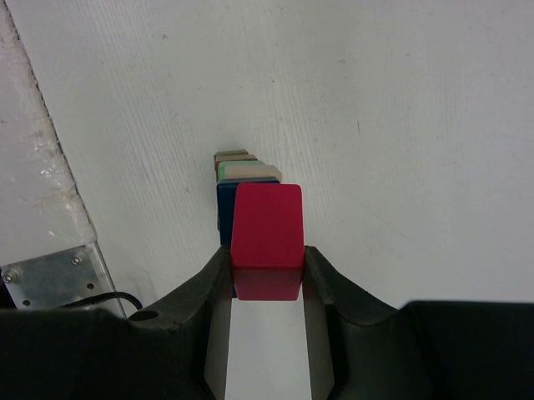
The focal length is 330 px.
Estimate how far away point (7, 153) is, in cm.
27.5
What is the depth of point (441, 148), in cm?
33.6
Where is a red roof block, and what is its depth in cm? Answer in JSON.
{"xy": [268, 237], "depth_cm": 13.7}
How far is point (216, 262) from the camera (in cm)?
11.9
